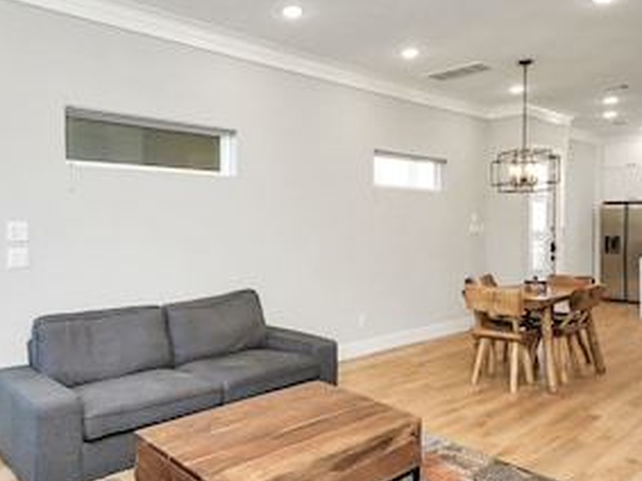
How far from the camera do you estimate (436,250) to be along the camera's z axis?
668 cm

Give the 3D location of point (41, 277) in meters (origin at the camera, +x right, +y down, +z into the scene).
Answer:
(-1.79, 0.23, 3.47)

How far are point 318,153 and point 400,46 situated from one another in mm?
1191

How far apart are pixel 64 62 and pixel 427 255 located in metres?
4.39

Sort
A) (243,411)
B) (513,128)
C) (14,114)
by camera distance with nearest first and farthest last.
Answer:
1. (243,411)
2. (14,114)
3. (513,128)

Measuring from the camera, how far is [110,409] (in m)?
2.94

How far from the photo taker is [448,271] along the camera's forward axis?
6.86m

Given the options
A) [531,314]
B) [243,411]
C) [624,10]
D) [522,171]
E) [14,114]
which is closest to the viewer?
[243,411]

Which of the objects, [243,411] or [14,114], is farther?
[14,114]

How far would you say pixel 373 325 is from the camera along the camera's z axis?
5878 mm

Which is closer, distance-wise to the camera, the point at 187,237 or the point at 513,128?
the point at 187,237

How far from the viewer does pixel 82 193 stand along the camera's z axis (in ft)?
11.9

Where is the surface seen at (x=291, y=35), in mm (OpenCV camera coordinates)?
(-259, -1683, 4484)

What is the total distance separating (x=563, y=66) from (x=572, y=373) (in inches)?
112

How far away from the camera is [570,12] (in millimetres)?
4062

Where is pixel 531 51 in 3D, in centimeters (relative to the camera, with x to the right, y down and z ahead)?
(181, -167, 495)

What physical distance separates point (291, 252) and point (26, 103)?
98.3 inches

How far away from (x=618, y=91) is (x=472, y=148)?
168cm

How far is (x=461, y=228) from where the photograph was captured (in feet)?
23.1

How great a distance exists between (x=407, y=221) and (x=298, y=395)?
12.0 ft

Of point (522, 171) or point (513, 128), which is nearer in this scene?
point (522, 171)

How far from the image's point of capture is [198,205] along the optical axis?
4300 mm

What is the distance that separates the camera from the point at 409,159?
643cm
